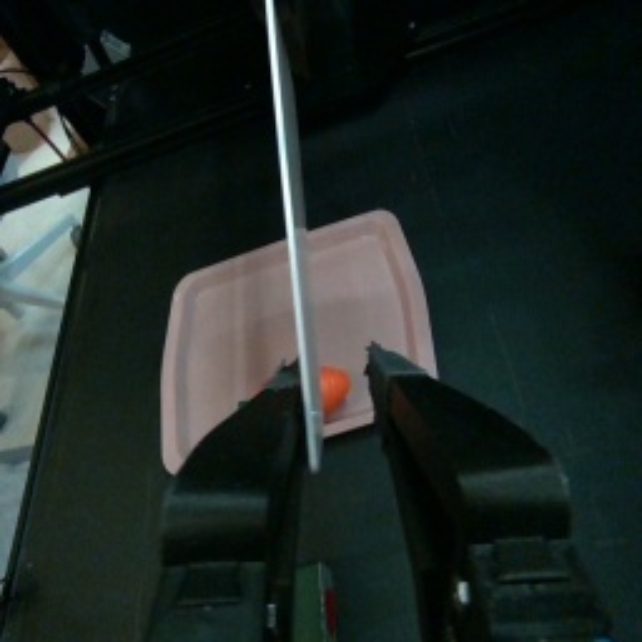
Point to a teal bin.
I don't see the teal bin anywhere in the frame.
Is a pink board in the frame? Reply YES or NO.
YES
